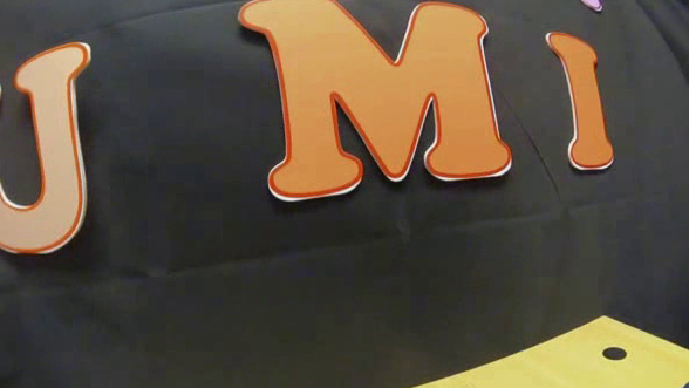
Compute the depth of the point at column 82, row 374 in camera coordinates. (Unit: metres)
~0.200 metres
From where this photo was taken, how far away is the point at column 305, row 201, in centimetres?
~23.3 centimetres
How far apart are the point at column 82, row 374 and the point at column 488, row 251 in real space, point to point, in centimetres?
~33.6 centimetres
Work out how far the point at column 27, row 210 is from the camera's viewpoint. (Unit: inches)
~7.2 inches
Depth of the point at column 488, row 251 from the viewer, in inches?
~11.0 inches
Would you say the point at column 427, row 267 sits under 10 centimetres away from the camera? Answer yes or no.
No
